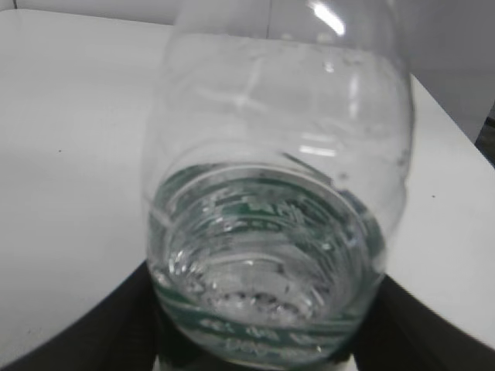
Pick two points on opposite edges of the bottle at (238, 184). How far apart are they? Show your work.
Actual size ≈ 18.5 cm
Endpoints: (143, 184), (404, 184)
Size in pixels = 404 - 143 = 261 px
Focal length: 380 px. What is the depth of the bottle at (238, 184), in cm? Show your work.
Depth = focal length × actual size / size in pixels = 380 × 18.5 / 261 = 26.9 cm
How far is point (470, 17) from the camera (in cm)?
57.3
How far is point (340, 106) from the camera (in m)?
0.387
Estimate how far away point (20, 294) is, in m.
0.176
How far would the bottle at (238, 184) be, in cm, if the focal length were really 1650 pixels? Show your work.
Depth = focal length × actual size / size in pixels = 1650 × 18.5 / 261 = 117.0 cm
